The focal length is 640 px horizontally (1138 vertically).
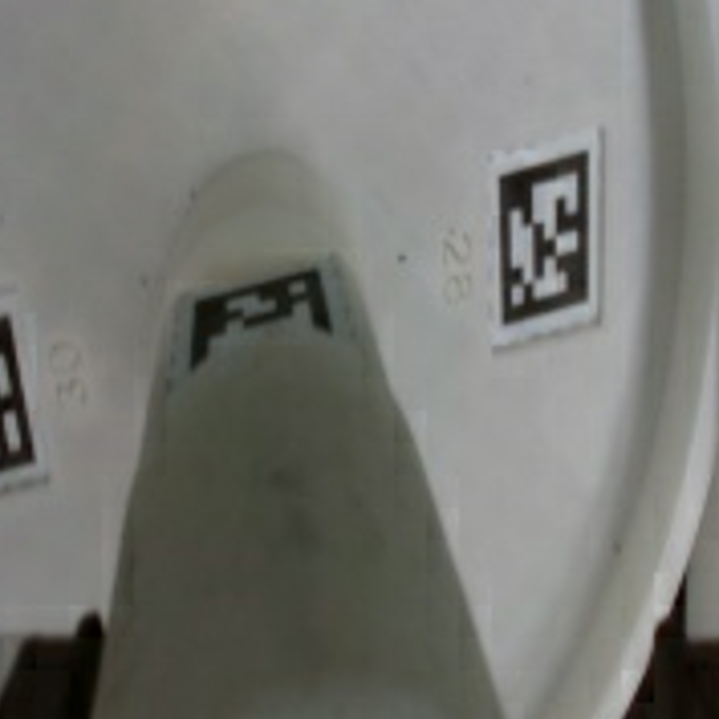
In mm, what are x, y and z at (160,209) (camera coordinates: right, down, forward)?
(-41, -17, 129)

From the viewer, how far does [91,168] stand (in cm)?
12.6

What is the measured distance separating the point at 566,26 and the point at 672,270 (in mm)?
40

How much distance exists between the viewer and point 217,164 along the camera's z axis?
0.424 feet

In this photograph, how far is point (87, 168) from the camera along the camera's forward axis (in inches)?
4.94

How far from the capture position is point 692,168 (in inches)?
5.40

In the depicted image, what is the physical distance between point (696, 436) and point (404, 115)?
3.09 inches

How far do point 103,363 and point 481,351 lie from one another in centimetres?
8.3

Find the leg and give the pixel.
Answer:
(282, 501)

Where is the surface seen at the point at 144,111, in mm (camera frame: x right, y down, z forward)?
(-42, -28, 125)

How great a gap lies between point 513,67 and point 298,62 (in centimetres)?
4.5

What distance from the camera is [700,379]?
0.146 m

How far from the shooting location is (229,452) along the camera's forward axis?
6.9cm

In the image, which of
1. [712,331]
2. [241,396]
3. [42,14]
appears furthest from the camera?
[712,331]

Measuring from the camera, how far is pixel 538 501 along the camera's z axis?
0.157 m

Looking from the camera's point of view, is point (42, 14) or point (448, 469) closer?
point (42, 14)

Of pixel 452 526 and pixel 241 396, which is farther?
pixel 452 526

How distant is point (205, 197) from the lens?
12.8cm
